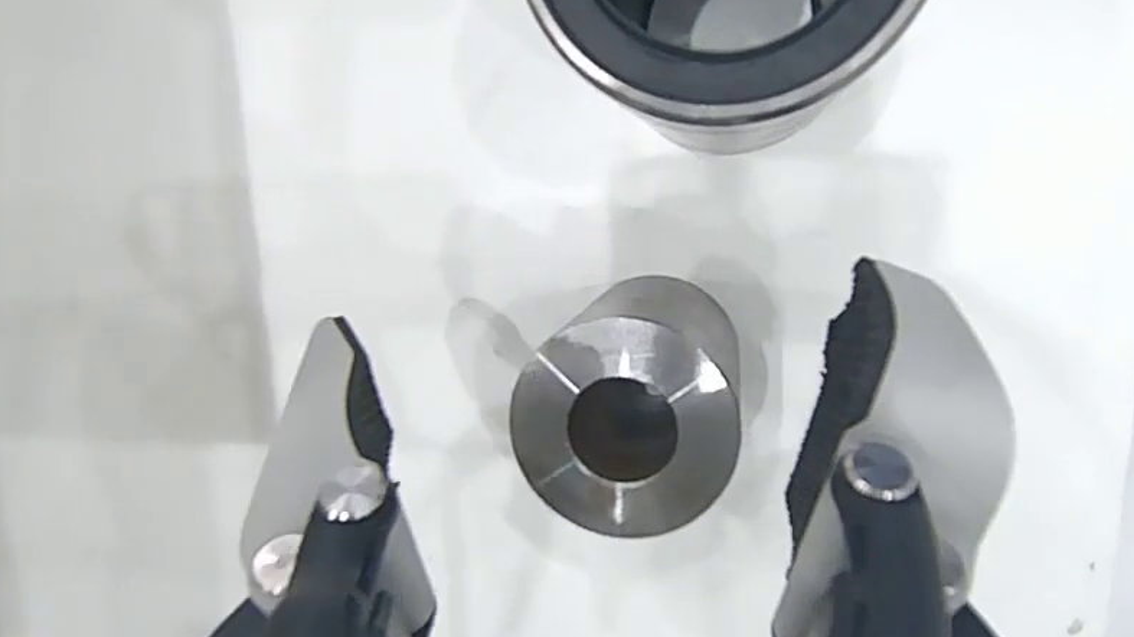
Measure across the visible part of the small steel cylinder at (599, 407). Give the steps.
Physical size ≈ 3.7 cm
Endpoints: (510, 407), (738, 407)
Apparent size = 738 − 510 = 228 px
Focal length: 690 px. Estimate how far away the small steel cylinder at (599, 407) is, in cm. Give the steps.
Depth = focal length × physical size ÷ apparent size = 690 × 3.7 ÷ 228 = 11.2 cm
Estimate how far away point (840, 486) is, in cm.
7.6
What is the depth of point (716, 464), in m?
0.107
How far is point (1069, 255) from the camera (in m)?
0.136
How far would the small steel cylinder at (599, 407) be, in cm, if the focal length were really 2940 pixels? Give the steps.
Depth = focal length × physical size ÷ apparent size = 2940 × 3.7 ÷ 228 = 47.7 cm
